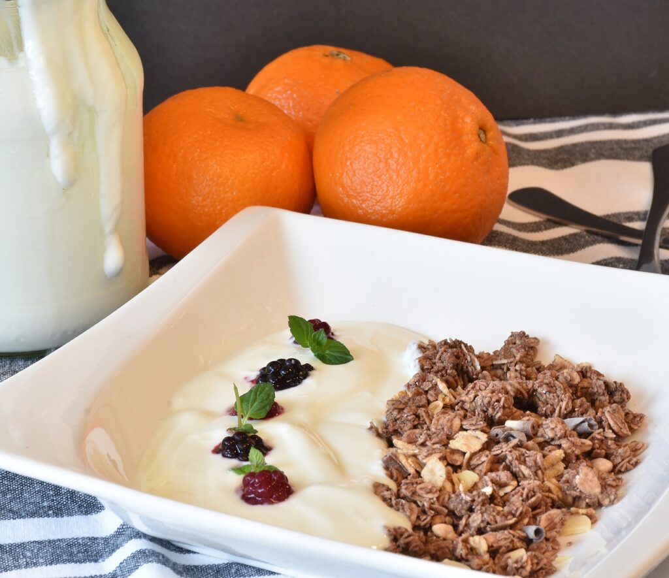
(1) What's the spatial distance between the mint sprig near 318,342 and the red raspberry near 266,487? Report lengths in centimetres.
Solution: 10.1 centimeters
(2) Tell me the actual length of the red raspberry near 266,487. Report lengths in centimetres.
Solution: 1.6 centimeters
(3) What's the real length of the blackberry near 284,373, longest dimension? Report lengths in centimetres.
Solution: 2.2 centimeters
(4) width of the orange near 411,157? Report lengths in centimetres.
Solution: 7.2 centimeters
(5) The blackberry near 284,373 is how far from the camera? Report lengths in centimetres.
Solution: 51.5 centimeters
